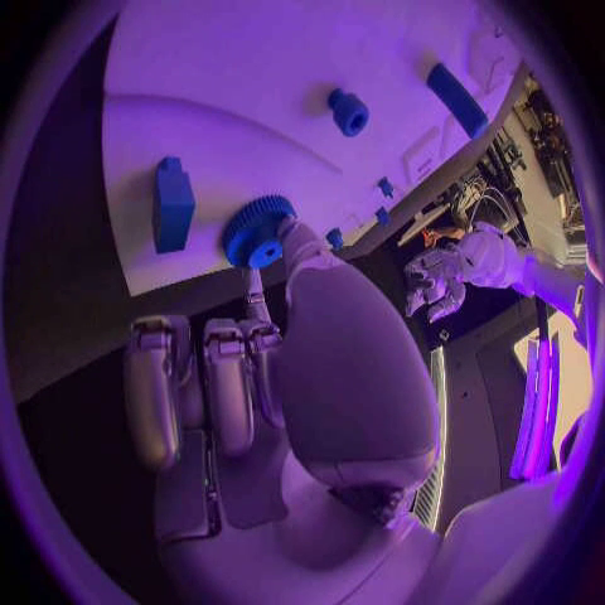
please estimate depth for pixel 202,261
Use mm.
118 mm
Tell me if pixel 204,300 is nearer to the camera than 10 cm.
no
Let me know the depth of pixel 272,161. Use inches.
3.0 in
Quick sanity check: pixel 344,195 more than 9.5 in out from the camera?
no
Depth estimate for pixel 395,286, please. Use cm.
188.3 cm
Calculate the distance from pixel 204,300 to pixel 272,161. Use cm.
16.5 cm
